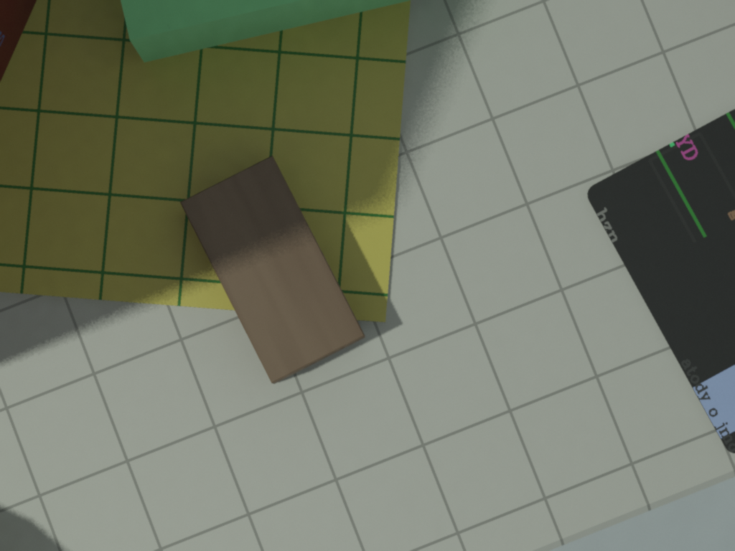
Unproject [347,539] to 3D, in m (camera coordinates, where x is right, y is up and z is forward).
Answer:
(-0.006, -0.074, 0.476)

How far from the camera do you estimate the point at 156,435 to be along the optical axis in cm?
47.9

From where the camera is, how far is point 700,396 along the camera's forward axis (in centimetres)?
47.9

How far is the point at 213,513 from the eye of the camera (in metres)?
0.477

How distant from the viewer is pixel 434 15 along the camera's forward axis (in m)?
0.488

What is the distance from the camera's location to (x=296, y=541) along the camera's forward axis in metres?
0.476

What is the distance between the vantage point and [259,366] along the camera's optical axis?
1.575 feet

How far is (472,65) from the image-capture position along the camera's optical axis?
1.597 ft

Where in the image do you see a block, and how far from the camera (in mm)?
(272, 270), 466 mm

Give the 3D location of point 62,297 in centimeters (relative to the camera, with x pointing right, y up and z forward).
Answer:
(-8.6, -0.6, 48.2)

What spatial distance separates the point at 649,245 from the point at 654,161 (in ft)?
0.080

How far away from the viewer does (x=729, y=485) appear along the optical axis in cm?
134.6

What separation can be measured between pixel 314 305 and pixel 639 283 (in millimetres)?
93

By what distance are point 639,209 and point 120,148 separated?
148 millimetres

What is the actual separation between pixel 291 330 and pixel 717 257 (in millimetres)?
123
